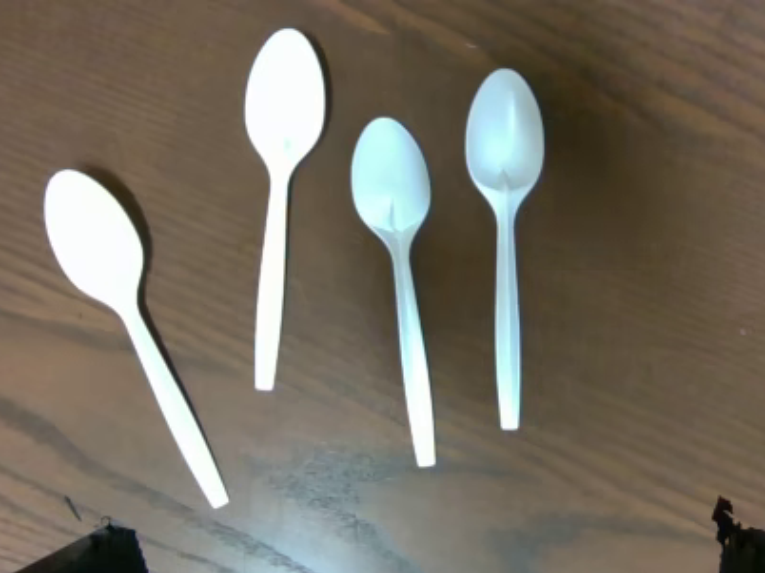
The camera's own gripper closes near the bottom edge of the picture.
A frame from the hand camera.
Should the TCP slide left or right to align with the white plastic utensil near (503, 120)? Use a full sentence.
Aligning the TCP with the white plastic utensil near (503, 120) requires a shift to the right.
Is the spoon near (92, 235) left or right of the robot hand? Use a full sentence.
To line up with the spoon near (92, 235), the gripper must shift left.
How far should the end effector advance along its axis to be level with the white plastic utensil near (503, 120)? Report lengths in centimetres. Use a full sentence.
The approach depth from the fingertips to the white plastic utensil near (503, 120) is about 23.8 cm.
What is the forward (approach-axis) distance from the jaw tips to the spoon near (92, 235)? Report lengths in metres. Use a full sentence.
The approach depth from the fingertips to the spoon near (92, 235) is about 0.205 m.
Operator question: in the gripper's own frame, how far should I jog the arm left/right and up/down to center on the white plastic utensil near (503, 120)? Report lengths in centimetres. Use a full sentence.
Aligning the claw with the white plastic utensil near (503, 120) in the gripper's frame takes 3.7 cm to the right and 3.8 cm up.
